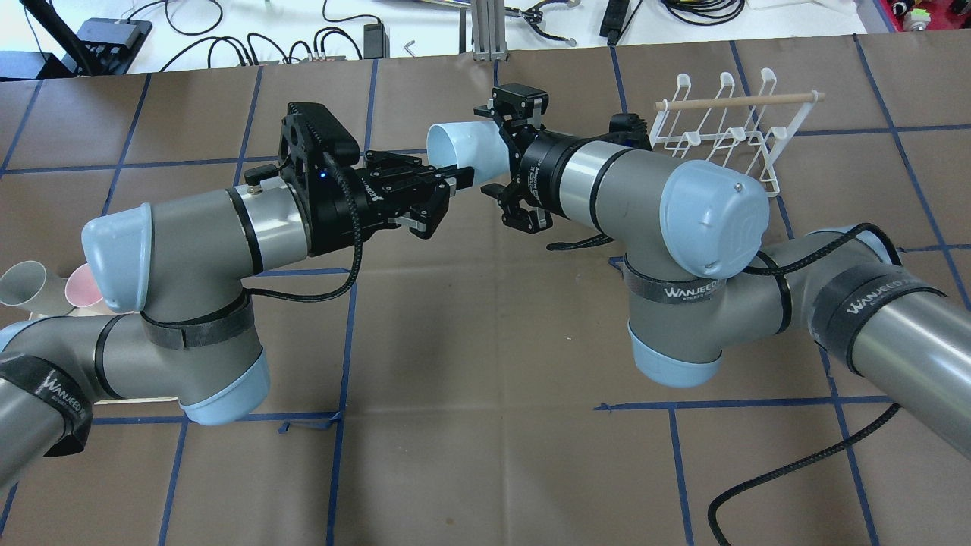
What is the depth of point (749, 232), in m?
0.366
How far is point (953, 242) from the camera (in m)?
0.863
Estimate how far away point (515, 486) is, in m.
0.742
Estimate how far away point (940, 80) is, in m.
0.993
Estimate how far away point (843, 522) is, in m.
0.703
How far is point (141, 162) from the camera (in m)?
1.018
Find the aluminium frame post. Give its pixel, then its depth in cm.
(488, 33), 100.6 cm
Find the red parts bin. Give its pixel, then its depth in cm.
(944, 14), 114.2 cm
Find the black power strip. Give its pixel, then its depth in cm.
(614, 15), 121.3 cm
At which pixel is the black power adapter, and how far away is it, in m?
(375, 42), 1.205 m
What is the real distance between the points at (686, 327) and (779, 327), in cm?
8.3
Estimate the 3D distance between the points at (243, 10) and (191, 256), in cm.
115.4
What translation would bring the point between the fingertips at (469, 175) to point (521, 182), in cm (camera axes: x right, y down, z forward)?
5.2, 1.8, -6.0
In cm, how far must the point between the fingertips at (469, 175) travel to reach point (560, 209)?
13.4
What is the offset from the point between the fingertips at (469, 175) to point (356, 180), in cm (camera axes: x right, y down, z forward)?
-9.5, 2.1, -9.5
